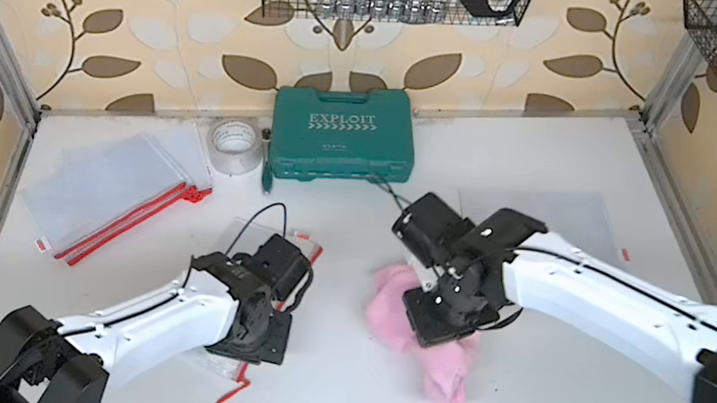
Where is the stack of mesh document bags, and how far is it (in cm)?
(78, 210), 108.7 cm
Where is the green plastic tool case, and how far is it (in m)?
(317, 135), 1.135 m
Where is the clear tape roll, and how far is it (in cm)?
(235, 146), 117.8 cm
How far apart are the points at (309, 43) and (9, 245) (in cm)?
60.8
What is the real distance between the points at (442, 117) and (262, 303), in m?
0.689
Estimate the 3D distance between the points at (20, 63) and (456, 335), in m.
0.895
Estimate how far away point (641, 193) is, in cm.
112.2
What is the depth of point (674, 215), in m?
1.108
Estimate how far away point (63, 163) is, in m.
1.156
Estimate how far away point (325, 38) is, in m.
1.134
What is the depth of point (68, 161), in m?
1.156
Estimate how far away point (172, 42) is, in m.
1.137
